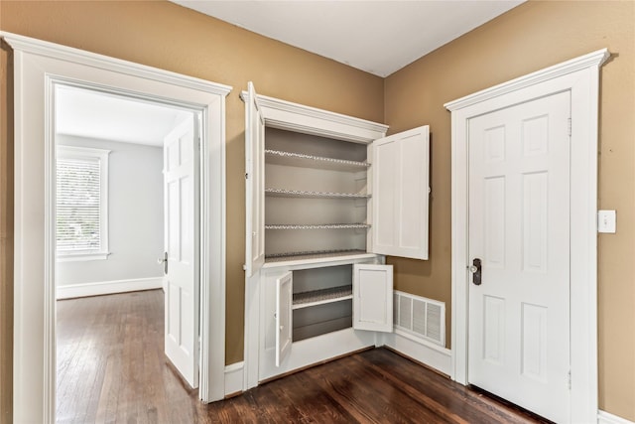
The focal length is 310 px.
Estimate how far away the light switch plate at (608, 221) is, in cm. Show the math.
Edges: (607, 209), (607, 233)
Actual size: about 13.7 cm
Size in the image = 233 - 209 = 24 px
Depth = focal length * actual size / size in the image = 310 * 13.7 / 24 = 177.0 cm
